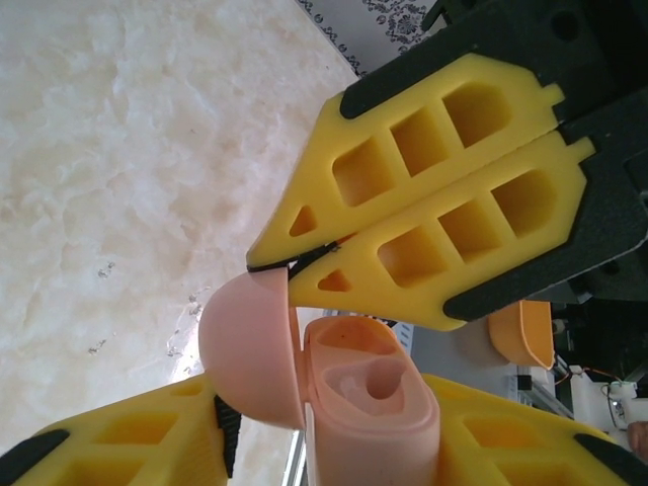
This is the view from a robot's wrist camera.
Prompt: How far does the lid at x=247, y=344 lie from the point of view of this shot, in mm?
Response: approximately 64 mm

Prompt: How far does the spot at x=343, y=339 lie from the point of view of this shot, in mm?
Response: approximately 84 mm

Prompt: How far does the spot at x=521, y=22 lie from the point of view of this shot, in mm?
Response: approximately 71 mm

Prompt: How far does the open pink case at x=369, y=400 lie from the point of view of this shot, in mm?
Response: approximately 68 mm

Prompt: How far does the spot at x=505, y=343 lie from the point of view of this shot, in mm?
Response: approximately 689 mm

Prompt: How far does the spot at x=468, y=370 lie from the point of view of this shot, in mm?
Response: approximately 636 mm

